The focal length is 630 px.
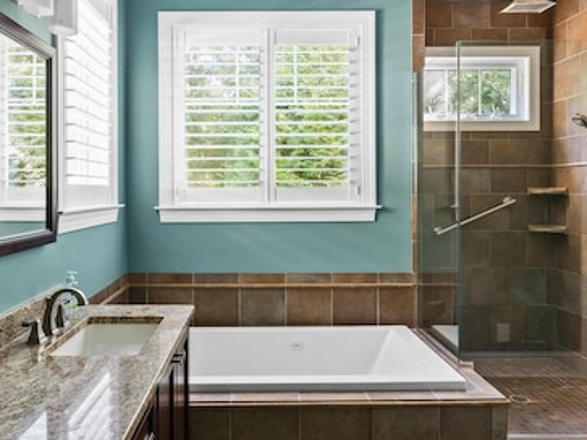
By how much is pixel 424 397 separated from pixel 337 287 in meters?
1.16

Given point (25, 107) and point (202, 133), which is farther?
point (202, 133)

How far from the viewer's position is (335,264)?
3.64 m

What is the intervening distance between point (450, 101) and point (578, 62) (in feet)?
2.09

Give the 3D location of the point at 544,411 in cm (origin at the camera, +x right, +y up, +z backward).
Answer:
(126, -96, -327)

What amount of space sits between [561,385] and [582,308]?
1.37 feet

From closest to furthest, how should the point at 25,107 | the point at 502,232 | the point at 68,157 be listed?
the point at 25,107 < the point at 68,157 < the point at 502,232

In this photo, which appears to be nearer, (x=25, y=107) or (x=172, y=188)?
(x=25, y=107)

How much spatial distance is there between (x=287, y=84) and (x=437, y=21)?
1.58m

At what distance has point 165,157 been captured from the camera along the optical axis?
11.6 feet

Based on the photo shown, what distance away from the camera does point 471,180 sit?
3257mm

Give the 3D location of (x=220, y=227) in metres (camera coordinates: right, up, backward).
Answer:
(-0.42, -0.04, -3.58)

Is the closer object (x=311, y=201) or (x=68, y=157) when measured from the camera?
(x=68, y=157)

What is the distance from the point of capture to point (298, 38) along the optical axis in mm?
3557

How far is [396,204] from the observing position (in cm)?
365

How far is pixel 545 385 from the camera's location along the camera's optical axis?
337 centimetres

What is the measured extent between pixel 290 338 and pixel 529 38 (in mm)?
2834

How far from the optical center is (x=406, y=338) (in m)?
3.35

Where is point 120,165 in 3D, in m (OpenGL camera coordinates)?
(-0.95, 0.30, -3.38)

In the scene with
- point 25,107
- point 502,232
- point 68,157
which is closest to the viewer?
point 25,107

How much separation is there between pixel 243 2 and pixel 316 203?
4.03 ft

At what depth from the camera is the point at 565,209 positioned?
3.32 metres

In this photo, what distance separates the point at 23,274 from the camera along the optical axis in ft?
6.57
